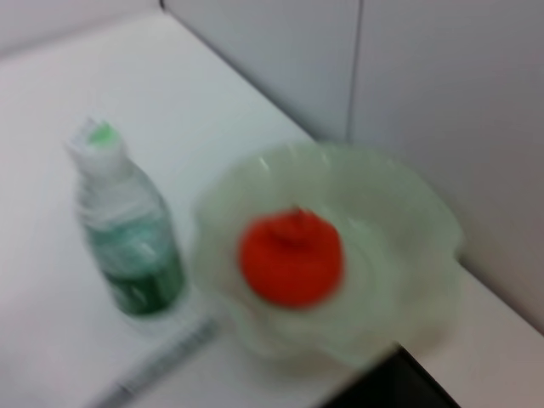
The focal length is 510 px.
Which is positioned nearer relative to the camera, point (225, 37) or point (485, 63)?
point (485, 63)

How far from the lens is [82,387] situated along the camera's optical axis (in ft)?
1.24

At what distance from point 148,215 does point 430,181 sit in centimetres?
24.9

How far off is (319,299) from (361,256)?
6.6 centimetres

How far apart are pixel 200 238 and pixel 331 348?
13.1 centimetres

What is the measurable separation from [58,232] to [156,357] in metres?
0.17

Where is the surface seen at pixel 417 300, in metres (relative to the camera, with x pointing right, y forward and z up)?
(0.106, 0.392, -0.072)

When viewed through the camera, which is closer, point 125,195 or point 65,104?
point 125,195

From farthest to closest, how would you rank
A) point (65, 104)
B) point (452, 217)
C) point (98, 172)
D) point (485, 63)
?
1. point (65, 104)
2. point (452, 217)
3. point (485, 63)
4. point (98, 172)

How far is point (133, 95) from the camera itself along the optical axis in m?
0.60

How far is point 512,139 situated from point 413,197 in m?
0.09

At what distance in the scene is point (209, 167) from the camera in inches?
20.68

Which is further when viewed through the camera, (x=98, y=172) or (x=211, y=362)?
(x=211, y=362)

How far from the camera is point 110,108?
1.931ft

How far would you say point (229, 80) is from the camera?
2.034ft

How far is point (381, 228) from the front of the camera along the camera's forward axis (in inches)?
18.00

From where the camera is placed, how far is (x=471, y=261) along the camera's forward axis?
0.45 meters

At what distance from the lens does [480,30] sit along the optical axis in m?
0.35

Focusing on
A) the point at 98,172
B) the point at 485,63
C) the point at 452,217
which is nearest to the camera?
the point at 98,172

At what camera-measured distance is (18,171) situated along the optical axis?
1.721 ft

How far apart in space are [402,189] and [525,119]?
11.8cm

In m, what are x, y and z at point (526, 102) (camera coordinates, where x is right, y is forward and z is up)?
(0.164, 0.343, 0.068)

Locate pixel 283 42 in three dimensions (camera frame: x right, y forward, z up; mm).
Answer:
(6, 549, 174)
